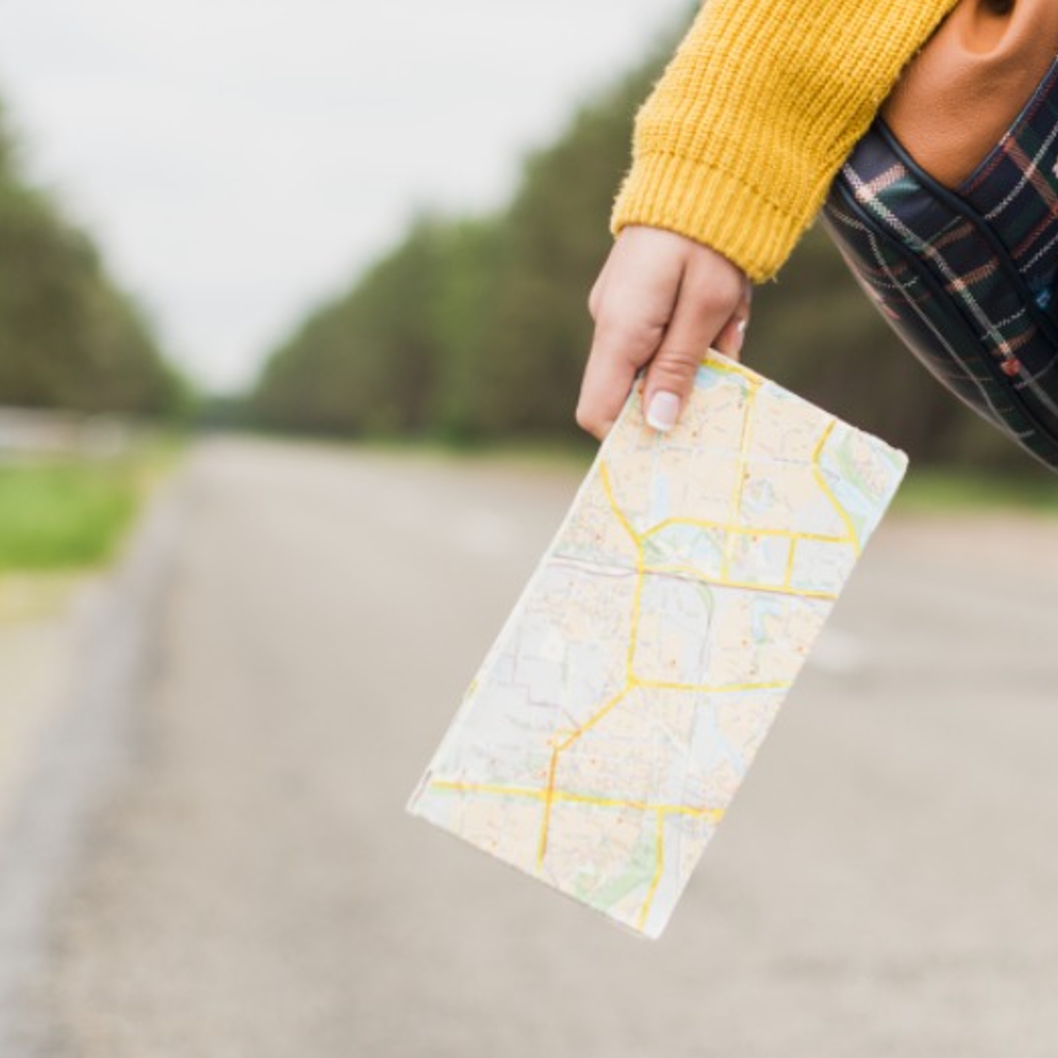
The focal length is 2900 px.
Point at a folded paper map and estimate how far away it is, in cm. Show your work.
Pixel: (660, 644)
Edge pixels: (524, 868), (804, 403)
Span in pixels = √((804 − 524)² + (868 − 403)²) = 543 px
Actual span ≈ 21.0 cm
Depth = focal length × actual span / span in pixels = 2900 × 21.0 / 543 = 112.2 cm
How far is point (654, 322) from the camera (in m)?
1.10
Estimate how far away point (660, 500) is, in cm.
113.2
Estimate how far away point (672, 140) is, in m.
1.11
